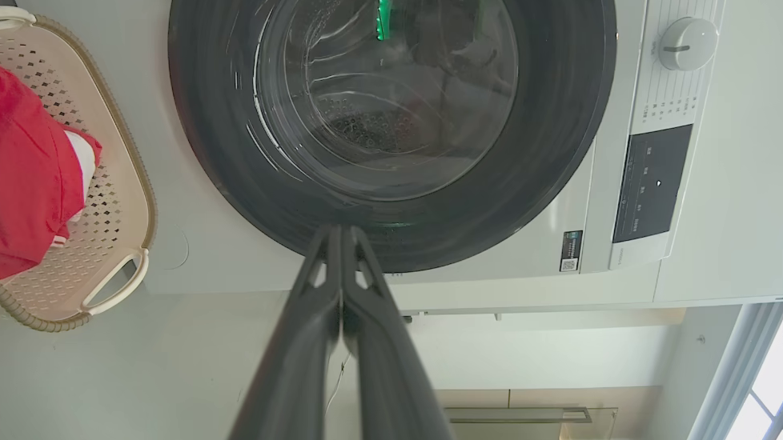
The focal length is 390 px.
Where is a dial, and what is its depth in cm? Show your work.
Position in the image: (687, 43)
Opposite edges: (660, 40), (715, 48)
Apparent size = √((715 - 660)² + (48 - 40)²) = 56 px
True size ≈ 5.2 cm
Distance from the camera = focal length · true size / apparent size = 390 · 5.2 / 56 = 36.2 cm
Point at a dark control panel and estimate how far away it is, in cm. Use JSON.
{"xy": [651, 182], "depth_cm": 44.0}
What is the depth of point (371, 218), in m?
0.49
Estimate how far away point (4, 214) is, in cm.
35.1
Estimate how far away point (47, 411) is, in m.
0.47
